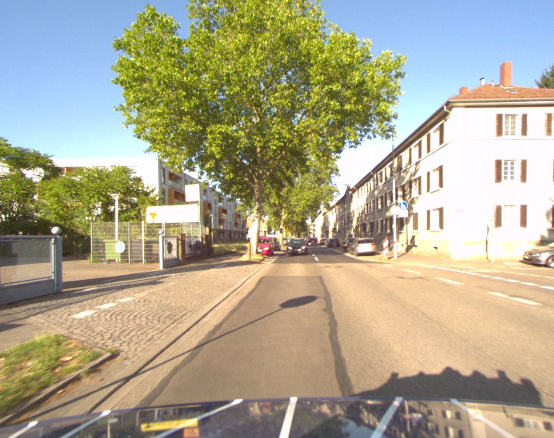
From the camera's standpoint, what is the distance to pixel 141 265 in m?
17.1

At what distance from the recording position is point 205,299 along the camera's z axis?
820cm

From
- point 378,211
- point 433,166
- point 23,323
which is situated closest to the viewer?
point 23,323

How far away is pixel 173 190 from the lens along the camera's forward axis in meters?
49.0

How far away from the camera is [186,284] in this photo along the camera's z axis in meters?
10.7

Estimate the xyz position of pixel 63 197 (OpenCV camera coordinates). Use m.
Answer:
(-16.62, -1.57, 25.62)

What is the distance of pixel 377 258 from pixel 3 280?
20.3 meters

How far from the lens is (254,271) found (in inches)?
585

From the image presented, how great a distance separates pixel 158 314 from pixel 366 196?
42093mm

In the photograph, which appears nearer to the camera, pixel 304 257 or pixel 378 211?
pixel 304 257

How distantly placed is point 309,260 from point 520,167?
14383 millimetres

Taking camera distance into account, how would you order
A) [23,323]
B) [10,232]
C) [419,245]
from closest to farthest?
[23,323], [419,245], [10,232]

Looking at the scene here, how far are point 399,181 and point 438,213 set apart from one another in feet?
28.8

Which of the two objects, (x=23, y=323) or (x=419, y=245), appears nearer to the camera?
(x=23, y=323)

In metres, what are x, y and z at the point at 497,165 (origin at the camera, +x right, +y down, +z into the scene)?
(13.74, -3.28, 18.79)

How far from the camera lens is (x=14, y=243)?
7.34m

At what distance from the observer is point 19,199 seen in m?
26.2

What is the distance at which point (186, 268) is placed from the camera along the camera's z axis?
15378 mm

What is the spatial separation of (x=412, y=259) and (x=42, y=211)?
2862 cm

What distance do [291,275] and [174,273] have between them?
5026 mm

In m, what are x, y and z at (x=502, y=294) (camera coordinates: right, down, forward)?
(6.32, 2.11, 8.20)

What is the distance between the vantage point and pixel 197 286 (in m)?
10.4

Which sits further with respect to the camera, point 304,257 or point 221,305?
point 304,257
